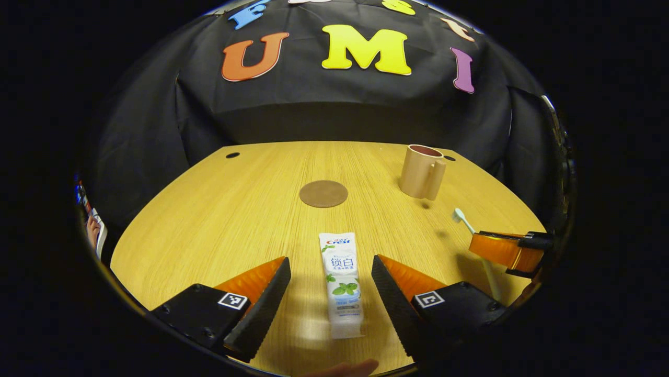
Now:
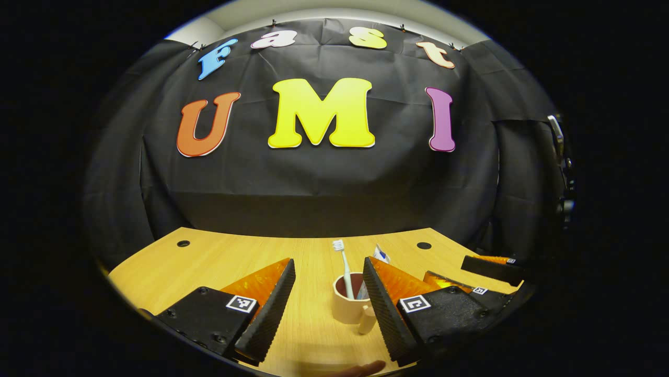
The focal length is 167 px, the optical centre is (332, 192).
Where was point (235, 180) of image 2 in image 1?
[290, 93]
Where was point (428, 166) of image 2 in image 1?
[453, 99]
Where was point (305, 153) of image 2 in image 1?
[355, 73]
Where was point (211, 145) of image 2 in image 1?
[264, 69]
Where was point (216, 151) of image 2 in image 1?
[269, 72]
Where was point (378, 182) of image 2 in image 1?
[413, 102]
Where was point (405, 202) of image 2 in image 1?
[433, 123]
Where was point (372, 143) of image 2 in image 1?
[409, 73]
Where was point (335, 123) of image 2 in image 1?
[380, 56]
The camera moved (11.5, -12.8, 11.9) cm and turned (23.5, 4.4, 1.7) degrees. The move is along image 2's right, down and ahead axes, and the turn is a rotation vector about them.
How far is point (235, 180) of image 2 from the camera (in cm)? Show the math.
In image 1: (290, 93)
Lens distortion: too large to triangulate
Estimated depth ≈ 48.1 cm
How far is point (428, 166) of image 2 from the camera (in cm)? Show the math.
In image 1: (453, 99)
Lens distortion: too large to triangulate
Estimated depth ≈ 52.7 cm
